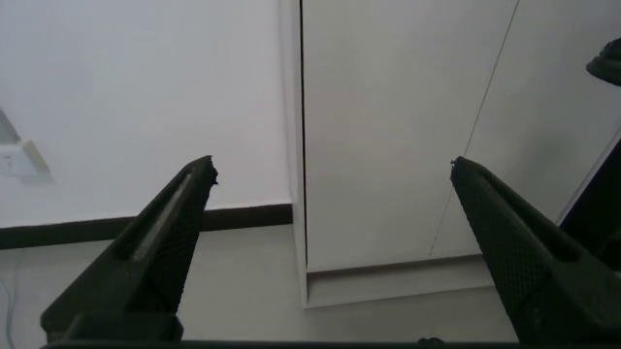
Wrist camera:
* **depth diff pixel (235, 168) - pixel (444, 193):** 188 millimetres
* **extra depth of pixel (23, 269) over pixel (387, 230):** 164 millimetres
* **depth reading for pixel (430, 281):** 657 millimetres
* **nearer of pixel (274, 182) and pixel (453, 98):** Pixel (453, 98)
